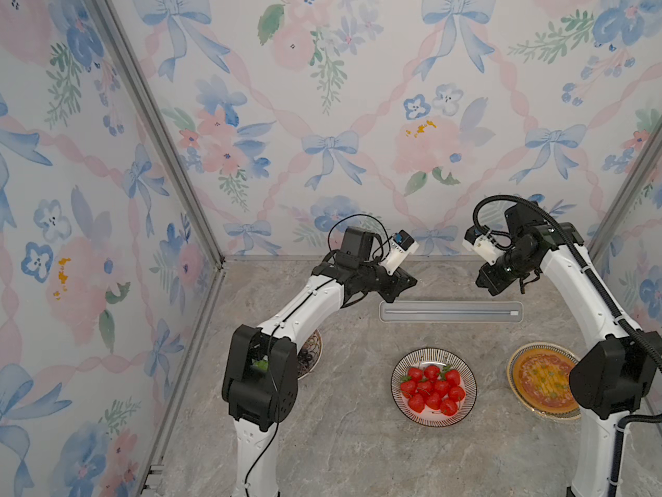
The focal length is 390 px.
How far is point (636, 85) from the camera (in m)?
0.868
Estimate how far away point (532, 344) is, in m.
1.007
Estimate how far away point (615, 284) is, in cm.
113.1
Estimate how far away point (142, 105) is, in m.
0.863
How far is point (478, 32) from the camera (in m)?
0.799
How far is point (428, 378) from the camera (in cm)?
94.0
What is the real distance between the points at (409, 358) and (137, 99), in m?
0.850
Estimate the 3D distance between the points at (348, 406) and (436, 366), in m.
0.237
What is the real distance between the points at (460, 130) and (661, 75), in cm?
43.9
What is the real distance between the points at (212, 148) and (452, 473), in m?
0.963
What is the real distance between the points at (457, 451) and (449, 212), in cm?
65.5
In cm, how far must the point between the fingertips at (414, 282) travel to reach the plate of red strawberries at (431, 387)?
25.1
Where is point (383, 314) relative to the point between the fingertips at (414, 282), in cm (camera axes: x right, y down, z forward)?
-7.5, 7.7, 4.7
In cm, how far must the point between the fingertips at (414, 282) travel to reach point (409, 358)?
19.6
